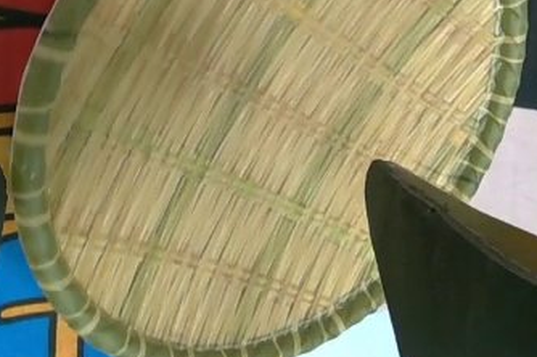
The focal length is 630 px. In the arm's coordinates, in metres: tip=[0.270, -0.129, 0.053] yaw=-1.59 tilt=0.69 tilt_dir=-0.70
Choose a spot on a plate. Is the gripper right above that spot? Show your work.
Plate: at (267, 66)
Where the gripper would land: (131, 132)
Gap right in the picture ≈ 0.043 m
Gap up in the picture ≈ 0.013 m
Picture right, in the arm's axes = (cos(yaw), sin(yaw)) = (cos(-1.59), sin(-1.59)) = (-0.019, -1.000)
Picture up, in the arm's axes = (-sin(yaw), cos(yaw)) = (1.000, -0.019)
Move = gap right * picture right + gap up * picture up = 0.043 * (-0.019, -1.000) + 0.013 * (1.000, -0.019) = (0.012, -0.043) m
Target = tip + move = (0.270, -0.129) + (0.012, -0.043) = (0.282, -0.172) m
Distance to move = sqrt(0.012^2 + (-0.043)^2) = 0.045 m
Lined up (within 0.02 m)? 0.045 >= 0.02, so no
